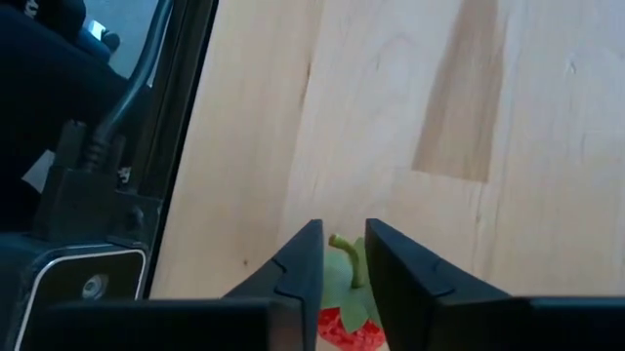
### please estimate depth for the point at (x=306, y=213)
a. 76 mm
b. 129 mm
b

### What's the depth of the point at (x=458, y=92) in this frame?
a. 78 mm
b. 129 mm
b

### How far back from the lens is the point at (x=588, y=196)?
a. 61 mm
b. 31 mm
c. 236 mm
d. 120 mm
d

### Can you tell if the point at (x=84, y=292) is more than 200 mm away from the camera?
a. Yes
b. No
b

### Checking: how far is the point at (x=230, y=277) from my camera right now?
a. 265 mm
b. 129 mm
b

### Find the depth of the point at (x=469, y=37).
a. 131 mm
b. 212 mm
a

